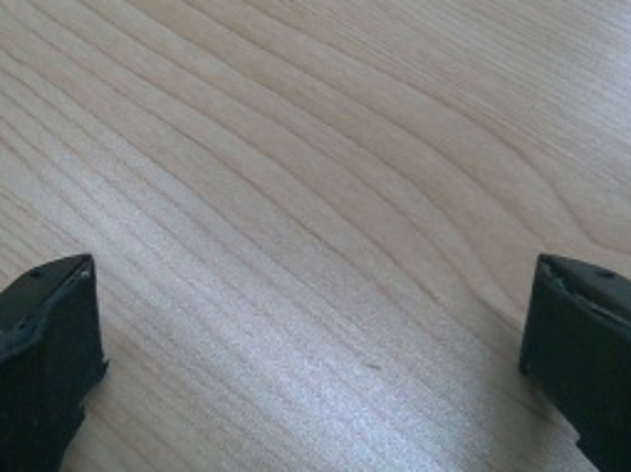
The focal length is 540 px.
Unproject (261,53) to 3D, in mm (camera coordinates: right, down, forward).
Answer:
(-15, -49, 144)

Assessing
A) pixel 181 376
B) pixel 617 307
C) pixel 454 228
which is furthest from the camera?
pixel 454 228

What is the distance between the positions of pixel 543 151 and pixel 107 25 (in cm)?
11.8

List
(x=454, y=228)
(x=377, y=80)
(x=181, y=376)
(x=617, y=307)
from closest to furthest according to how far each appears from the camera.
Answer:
(x=617, y=307) < (x=181, y=376) < (x=454, y=228) < (x=377, y=80)

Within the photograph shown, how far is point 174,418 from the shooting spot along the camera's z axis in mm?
96

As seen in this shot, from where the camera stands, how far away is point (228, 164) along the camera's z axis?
12.5 centimetres

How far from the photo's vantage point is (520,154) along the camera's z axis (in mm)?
134

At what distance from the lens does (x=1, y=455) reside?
0.058 m

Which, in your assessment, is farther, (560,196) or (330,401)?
(560,196)

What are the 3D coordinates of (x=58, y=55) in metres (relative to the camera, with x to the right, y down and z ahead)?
(-0.068, -0.048, 0.138)

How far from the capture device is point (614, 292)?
77 millimetres

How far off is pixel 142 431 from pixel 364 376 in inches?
1.67

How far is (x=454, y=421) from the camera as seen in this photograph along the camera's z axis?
100 millimetres

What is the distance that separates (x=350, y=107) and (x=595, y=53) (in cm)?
7.1

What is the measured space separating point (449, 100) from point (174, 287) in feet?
0.275

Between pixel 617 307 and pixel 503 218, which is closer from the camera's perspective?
pixel 617 307

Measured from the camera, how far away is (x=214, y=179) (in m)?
0.123

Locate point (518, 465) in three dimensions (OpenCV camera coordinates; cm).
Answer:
(3.6, 4.1, 9.8)

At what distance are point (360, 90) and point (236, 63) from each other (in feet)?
0.109

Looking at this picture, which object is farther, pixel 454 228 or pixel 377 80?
pixel 377 80

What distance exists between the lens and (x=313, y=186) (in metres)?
0.124

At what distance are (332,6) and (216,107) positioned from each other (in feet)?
0.163

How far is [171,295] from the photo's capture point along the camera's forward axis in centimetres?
10.8
